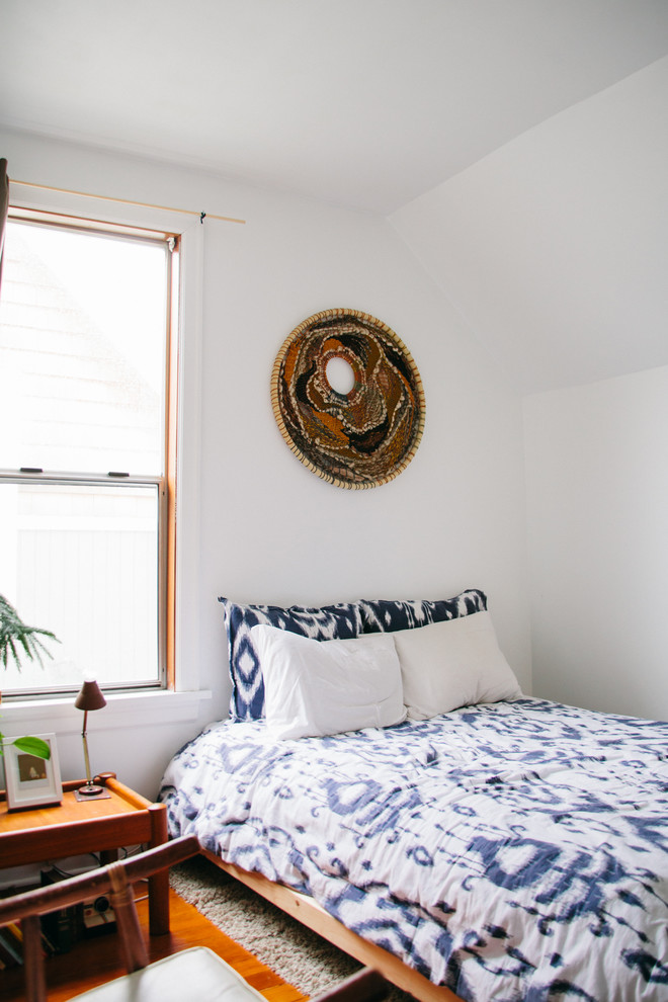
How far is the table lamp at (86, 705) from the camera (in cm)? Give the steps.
Edges: (90, 679), (90, 798)
Actual size ≈ 40.4 cm
Size in pixels = 798 - 679 = 119 px
Focal length ≈ 780 px
Distance from the camera = focal length * actual size / size in pixels = 780 * 40.4 / 119 = 264.8 cm
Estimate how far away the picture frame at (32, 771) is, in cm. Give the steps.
Edges: (13, 737), (20, 809)
Actual size ≈ 23.8 cm
Size in pixels = sqrt((20 - 13)^2 + (809 - 737)^2) = 72 px
Distance from the camera = focal length * actual size / size in pixels = 780 * 23.8 / 72 = 257.8 cm
